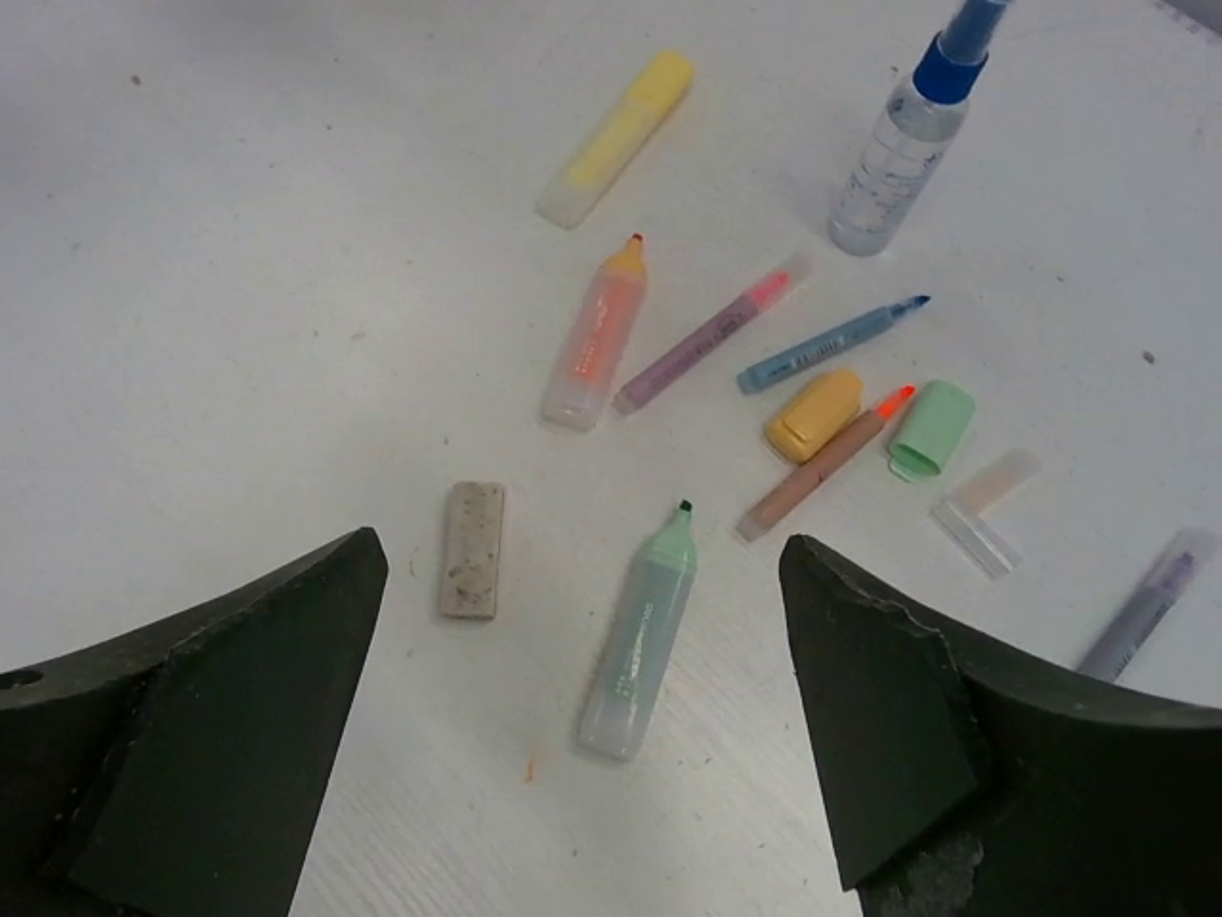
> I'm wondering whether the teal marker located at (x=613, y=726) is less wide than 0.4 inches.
No
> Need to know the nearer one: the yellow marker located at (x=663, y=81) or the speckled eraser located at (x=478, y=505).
The speckled eraser
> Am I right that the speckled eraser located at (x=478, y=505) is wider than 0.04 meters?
No
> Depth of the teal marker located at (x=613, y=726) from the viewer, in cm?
27.3 centimeters
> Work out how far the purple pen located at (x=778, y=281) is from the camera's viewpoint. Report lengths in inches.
14.0 inches
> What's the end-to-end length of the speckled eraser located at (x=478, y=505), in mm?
54 millimeters
